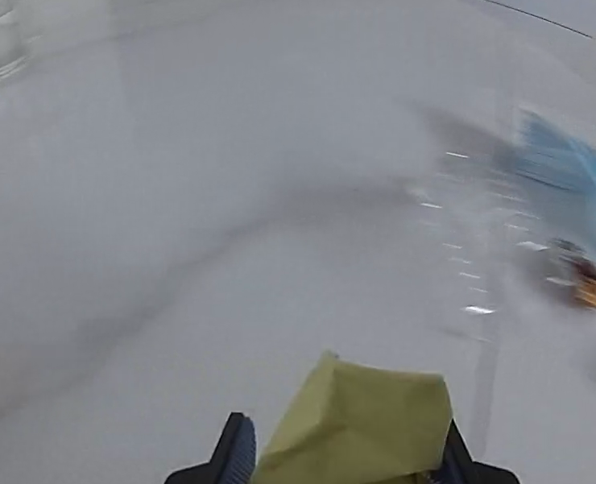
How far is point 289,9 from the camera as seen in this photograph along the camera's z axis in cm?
59.7

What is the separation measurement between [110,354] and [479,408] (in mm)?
221

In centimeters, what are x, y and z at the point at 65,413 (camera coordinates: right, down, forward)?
(-13.6, 9.3, 25.2)

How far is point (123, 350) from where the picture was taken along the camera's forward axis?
11.04 inches

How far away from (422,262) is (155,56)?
0.374 m

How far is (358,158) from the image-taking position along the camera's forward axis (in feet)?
1.313

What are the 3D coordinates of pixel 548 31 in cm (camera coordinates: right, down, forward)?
(102.6, -93.6, 178.9)

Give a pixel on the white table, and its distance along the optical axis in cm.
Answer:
(105, 271), 31.8 cm

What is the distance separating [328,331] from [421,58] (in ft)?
1.217

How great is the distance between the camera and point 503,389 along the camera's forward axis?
0.889 ft

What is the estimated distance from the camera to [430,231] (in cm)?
35.0

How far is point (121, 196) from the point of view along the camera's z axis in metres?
0.364

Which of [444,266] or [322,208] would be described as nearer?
[444,266]

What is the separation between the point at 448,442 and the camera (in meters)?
0.095

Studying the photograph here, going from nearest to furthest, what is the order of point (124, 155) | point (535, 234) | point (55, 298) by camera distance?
point (55, 298) → point (535, 234) → point (124, 155)

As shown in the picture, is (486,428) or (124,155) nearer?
(486,428)

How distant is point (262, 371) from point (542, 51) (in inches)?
22.67

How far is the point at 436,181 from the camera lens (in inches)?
15.25
